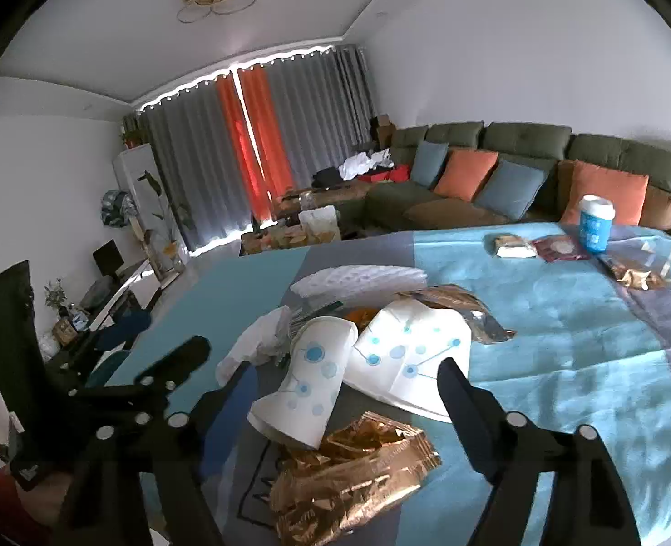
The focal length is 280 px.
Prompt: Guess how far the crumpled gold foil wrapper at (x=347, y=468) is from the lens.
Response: ~0.13 metres.

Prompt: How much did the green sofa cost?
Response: Can't tell from the photo.

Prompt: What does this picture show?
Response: Black gripper fingers are over a blue and grey cloth littered with a paper cup, a spotted white paper item and shiny wrappers, with a green sofa and grey and orange curtains behind.

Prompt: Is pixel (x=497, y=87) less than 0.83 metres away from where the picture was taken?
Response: Nope.

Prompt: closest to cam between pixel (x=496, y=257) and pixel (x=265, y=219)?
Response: Pixel (x=496, y=257).

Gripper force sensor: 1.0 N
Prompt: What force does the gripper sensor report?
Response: 1.0 N

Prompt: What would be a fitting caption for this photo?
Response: A robot gripper reaches toward used paper cups and wrappers in a living room.

